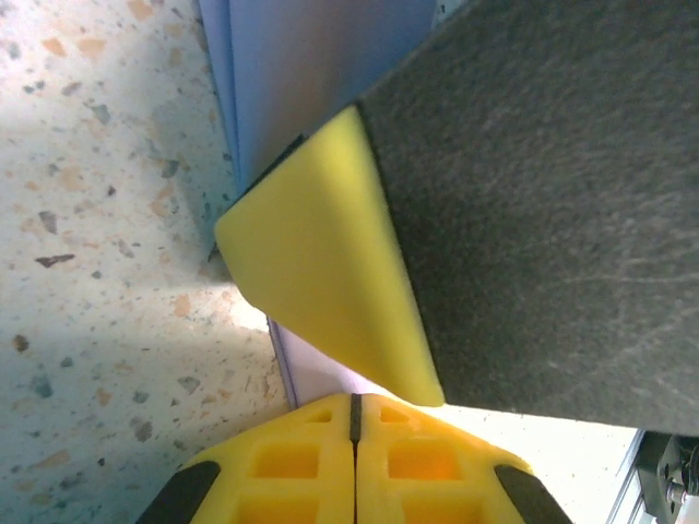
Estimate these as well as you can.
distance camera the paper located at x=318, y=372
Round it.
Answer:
4 inches
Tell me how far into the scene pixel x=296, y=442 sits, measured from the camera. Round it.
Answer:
3 inches
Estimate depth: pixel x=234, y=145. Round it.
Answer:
3 inches
